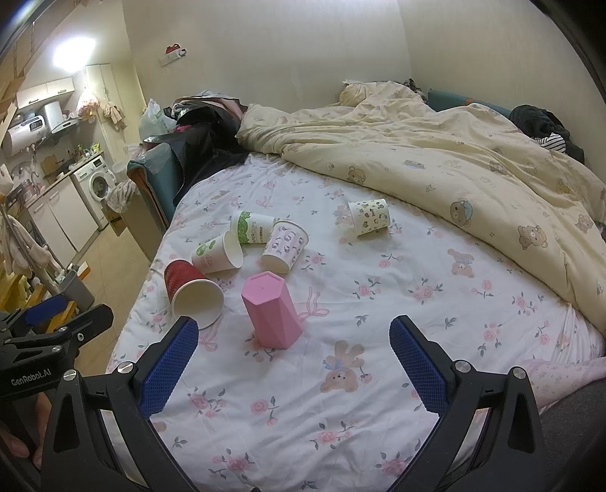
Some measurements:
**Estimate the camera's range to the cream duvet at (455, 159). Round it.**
0.49 meters

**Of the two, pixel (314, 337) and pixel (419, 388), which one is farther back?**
pixel (314, 337)

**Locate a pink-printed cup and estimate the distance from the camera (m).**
(286, 246), 0.38 meters

